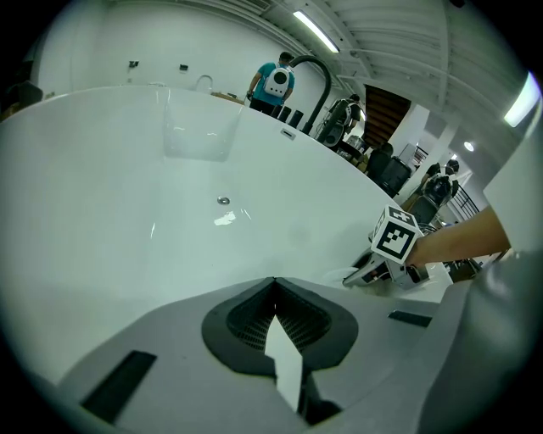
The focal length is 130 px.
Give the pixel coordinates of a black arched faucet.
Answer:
(327,88)

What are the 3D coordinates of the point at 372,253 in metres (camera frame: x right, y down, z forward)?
(0.218, 0.080, 0.233)

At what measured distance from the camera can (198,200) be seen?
1.852 ft

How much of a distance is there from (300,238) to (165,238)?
489 millimetres

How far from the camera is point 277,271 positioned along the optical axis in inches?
19.13

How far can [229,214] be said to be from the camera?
59.6cm

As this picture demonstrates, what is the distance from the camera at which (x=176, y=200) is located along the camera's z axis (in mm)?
505

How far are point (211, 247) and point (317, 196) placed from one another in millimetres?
419

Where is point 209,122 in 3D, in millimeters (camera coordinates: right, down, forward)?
(-453, -683, 753)

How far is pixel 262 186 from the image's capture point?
620 millimetres

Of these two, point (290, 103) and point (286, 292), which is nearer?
point (286, 292)

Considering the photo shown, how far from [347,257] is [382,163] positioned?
1.81 metres

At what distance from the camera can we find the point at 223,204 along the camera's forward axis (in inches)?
24.47

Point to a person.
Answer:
(265,71)

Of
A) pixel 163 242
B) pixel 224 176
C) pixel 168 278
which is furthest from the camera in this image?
pixel 224 176

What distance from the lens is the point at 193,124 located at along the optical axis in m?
0.70

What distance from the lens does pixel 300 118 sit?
508 mm

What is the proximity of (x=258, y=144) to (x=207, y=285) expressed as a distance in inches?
27.91

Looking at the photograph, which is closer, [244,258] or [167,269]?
[167,269]
